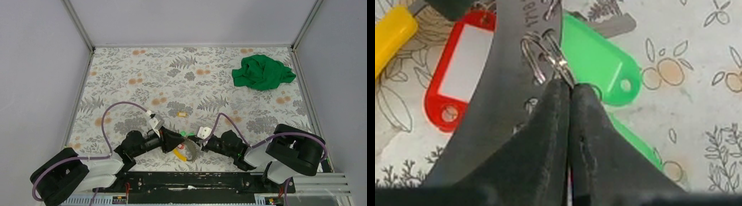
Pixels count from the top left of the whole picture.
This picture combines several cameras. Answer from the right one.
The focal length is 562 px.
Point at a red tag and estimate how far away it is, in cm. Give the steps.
Location: (461, 67)
Endpoints: (436, 126), (484, 8)
Size in pixels = √((484 - 436)² + (126 - 8)²) = 127 px
Actual size ≈ 5.1 cm
Distance = focal length · actual size / size in pixels = 562 · 5.1 / 127 = 22.6 cm
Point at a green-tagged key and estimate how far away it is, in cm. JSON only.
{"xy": [596, 58], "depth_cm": 22.3}
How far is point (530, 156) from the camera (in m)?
0.09
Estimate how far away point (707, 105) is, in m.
0.23
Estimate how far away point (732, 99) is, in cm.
23.7
